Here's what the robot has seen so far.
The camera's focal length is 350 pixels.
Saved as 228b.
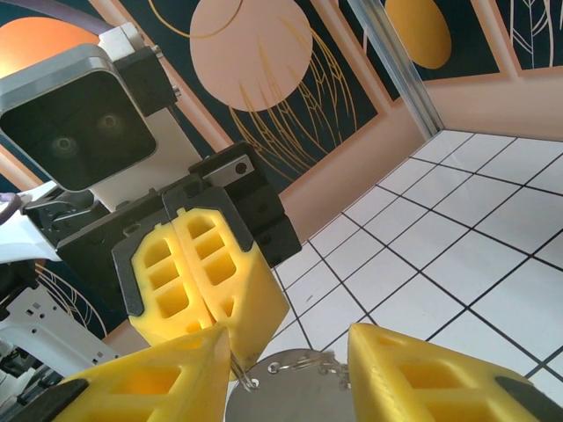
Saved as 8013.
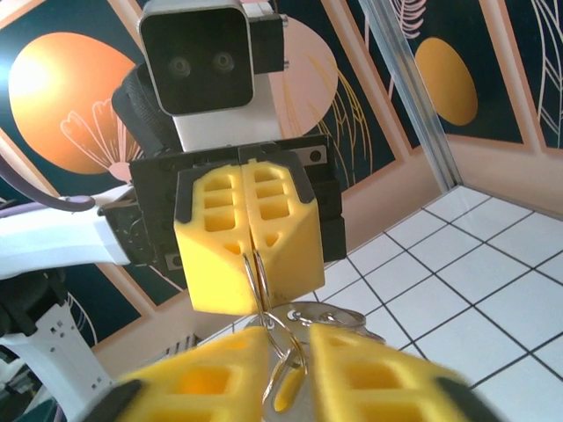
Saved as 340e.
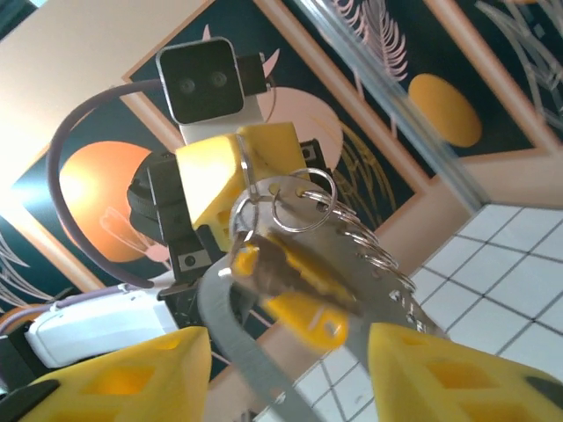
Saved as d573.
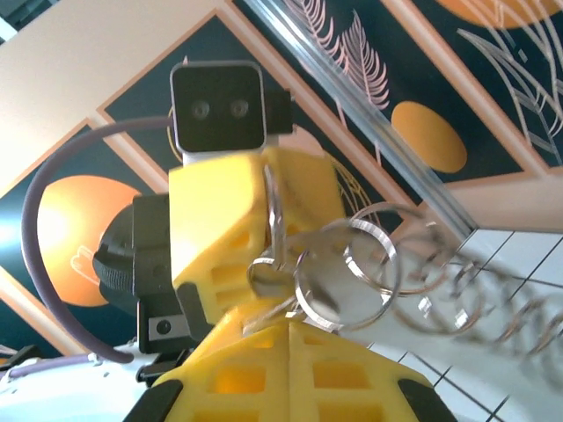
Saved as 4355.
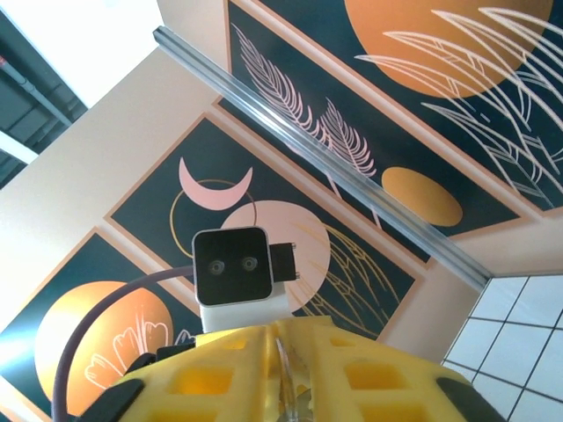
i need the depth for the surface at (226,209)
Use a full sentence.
From the viewpoint of this photo, the surface at (226,209) is 766 mm away.
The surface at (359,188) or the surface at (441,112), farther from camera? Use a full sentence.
In this photo, of the surface at (359,188) and the surface at (441,112), the more distant one is the surface at (359,188).
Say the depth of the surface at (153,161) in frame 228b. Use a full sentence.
In camera coordinates, the surface at (153,161) in frame 228b has a depth of 168 mm.
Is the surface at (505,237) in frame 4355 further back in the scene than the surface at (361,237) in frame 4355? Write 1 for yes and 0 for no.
0
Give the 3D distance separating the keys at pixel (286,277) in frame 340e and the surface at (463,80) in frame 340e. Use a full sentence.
Between the keys at pixel (286,277) in frame 340e and the surface at (463,80) in frame 340e, the distance is 605 mm.
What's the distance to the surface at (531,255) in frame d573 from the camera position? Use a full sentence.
The distance between the lens and the surface at (531,255) in frame d573 is 565 mm.
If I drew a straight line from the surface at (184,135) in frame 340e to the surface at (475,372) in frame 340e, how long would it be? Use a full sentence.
The actual distance between the surface at (184,135) in frame 340e and the surface at (475,372) in frame 340e is close to 179 mm.
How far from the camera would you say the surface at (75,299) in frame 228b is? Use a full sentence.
The surface at (75,299) in frame 228b has a depth from the camera of 782 mm.
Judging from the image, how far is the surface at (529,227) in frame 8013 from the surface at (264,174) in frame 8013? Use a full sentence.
From the surface at (529,227) in frame 8013 to the surface at (264,174) in frame 8013 it is 586 mm.
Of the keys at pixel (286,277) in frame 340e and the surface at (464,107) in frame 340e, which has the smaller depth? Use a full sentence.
Of the keys at pixel (286,277) in frame 340e and the surface at (464,107) in frame 340e, the one in front from the camera's view is the keys at pixel (286,277) in frame 340e.
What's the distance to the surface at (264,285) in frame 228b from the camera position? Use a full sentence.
The distance between the lens and the surface at (264,285) in frame 228b is 126 mm.
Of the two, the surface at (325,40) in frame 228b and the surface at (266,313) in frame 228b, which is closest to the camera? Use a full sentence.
Between the surface at (325,40) in frame 228b and the surface at (266,313) in frame 228b, the one more in the foreground is the surface at (266,313) in frame 228b.
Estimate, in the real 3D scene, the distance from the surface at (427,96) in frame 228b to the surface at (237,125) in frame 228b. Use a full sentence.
A string stretched from the surface at (427,96) in frame 228b to the surface at (237,125) in frame 228b would measure 440 mm.
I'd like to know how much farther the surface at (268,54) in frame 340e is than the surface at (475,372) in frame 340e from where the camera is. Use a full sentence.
Compared with the surface at (475,372) in frame 340e, the surface at (268,54) in frame 340e is farther from the lens by 678 mm.
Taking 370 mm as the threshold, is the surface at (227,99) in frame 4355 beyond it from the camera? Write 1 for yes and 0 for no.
1
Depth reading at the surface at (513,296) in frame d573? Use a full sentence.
Seen from the camera, the surface at (513,296) in frame d573 lies at a depth of 529 mm.
